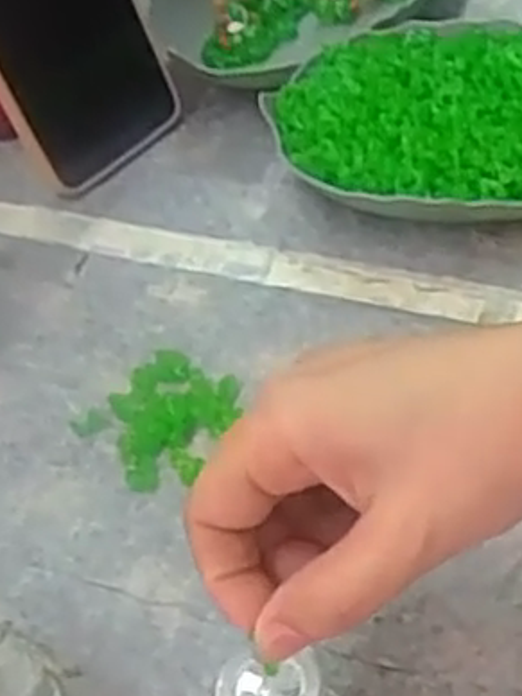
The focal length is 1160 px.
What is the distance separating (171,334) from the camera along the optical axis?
18.12 inches

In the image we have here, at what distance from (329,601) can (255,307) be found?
0.657ft

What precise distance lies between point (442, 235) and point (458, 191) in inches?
0.85

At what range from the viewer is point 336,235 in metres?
0.485

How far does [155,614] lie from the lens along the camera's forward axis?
372 millimetres

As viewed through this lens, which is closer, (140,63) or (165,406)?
(165,406)

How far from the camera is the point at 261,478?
28.4 centimetres

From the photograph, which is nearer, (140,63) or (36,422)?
(36,422)

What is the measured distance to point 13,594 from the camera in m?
0.388

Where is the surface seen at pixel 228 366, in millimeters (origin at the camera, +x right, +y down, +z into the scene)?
(-12, 7, 445)

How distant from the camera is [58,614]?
1.244ft

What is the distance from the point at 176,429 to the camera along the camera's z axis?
1.379 feet

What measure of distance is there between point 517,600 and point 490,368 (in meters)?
0.114

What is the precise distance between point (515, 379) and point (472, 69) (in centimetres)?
26.6

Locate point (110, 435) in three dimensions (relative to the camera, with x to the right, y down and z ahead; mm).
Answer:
(-54, 32, 429)

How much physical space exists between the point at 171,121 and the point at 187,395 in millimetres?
173

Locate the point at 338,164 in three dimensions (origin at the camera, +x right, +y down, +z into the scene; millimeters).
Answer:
(31, -73, 468)

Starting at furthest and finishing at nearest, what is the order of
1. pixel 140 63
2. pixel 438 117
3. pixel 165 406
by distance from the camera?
1. pixel 140 63
2. pixel 438 117
3. pixel 165 406

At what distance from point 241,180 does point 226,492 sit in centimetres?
25.8

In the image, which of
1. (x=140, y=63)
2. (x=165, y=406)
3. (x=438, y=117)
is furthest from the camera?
(x=140, y=63)

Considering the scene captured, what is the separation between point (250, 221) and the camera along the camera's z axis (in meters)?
0.504

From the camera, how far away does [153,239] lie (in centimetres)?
50.3
